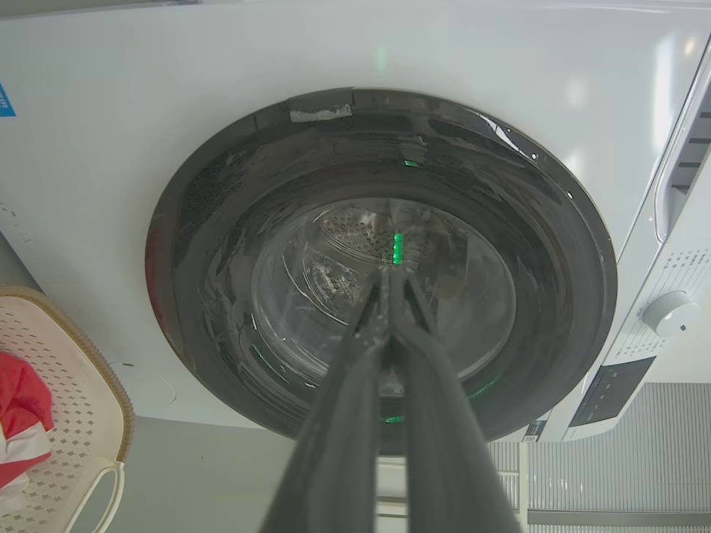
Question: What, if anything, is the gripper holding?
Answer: The gripper is not holding anything.

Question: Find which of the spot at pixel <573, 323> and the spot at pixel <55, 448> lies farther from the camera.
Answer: the spot at pixel <55, 448>

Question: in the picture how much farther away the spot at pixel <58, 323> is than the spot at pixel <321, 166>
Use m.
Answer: about 0.122 meters

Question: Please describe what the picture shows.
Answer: The picture shows a gripper in front of a white front-loading laundry machine with a dark round door, beside a pale perforated basket containing red and white fabric.

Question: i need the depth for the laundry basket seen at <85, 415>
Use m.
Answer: about 0.507 meters

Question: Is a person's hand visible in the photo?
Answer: No, none is visible.

